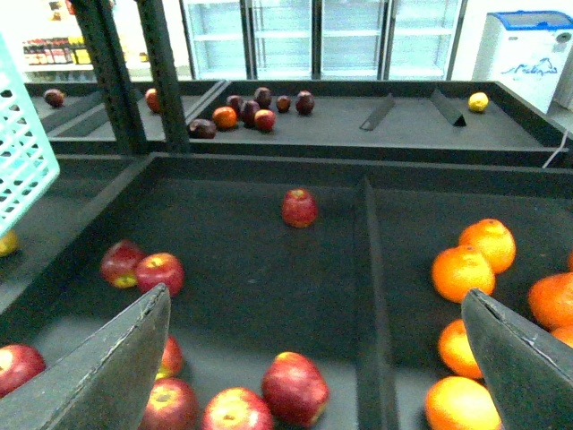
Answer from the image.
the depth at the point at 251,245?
Depth: 76.1 cm.
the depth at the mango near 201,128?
Depth: 119.0 cm.
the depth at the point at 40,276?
Depth: 59.6 cm.
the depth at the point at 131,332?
Depth: 7.7 cm.
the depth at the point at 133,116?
Depth: 98.8 cm.
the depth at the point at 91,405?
Depth: 6.5 cm.
